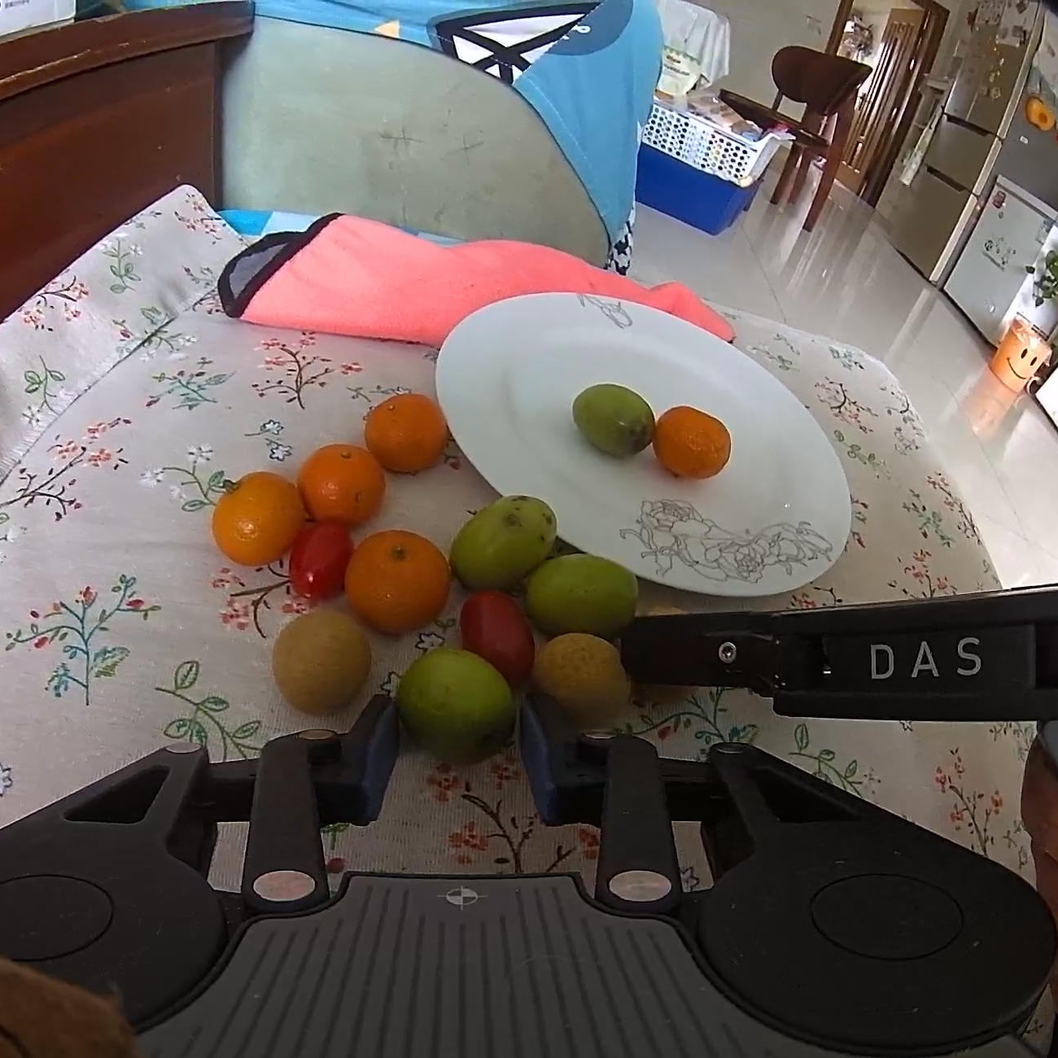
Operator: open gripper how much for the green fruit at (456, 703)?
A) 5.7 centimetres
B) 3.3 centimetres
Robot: B)
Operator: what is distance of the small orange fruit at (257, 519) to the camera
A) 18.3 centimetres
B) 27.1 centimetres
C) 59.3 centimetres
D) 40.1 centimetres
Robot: A)
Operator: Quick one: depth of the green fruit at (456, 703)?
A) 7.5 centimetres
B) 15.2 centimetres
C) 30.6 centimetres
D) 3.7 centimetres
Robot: B)
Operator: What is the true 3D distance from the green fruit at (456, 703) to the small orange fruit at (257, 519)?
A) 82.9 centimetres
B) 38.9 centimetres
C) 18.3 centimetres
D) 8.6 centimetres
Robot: D)
